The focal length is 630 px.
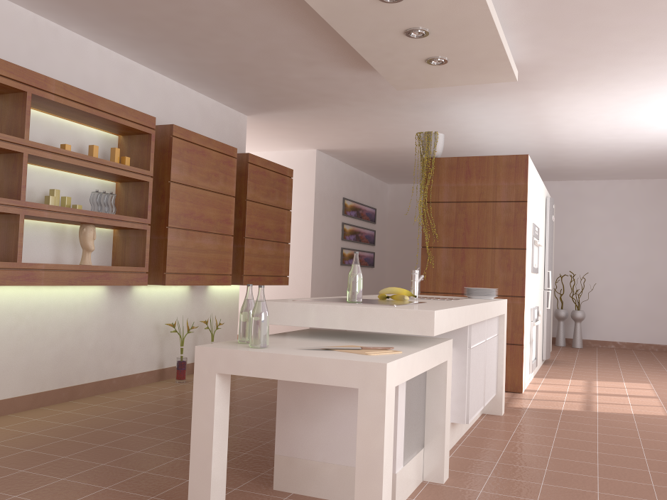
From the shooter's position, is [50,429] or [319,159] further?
[319,159]

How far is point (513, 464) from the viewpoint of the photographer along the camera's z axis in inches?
125

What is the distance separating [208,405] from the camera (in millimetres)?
2282

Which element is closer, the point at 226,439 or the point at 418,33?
the point at 226,439

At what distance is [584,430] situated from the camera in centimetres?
396

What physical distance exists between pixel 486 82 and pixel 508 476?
278 centimetres

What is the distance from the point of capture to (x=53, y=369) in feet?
13.7

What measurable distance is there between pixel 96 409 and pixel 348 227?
5.38m

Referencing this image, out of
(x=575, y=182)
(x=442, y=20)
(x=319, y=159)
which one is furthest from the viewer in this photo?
(x=575, y=182)

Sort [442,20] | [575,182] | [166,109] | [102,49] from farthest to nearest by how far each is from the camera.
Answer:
[575,182]
[166,109]
[102,49]
[442,20]

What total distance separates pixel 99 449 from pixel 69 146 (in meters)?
1.80

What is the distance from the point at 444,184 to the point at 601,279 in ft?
16.3

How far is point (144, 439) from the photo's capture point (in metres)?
3.40

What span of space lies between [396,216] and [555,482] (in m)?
7.89

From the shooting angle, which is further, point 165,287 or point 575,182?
point 575,182

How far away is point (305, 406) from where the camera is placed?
265cm

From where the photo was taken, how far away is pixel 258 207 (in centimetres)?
589

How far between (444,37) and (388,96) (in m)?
1.76

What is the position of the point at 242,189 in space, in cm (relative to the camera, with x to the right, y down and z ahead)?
(-82, -54, 572)

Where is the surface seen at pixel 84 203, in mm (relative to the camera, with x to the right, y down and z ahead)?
(-1693, -316, 4305)

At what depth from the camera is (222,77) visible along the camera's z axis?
203 inches

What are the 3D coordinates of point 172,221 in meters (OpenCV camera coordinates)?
(-1.20, -0.21, 4.72)

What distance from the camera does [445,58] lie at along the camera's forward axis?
13.4 ft
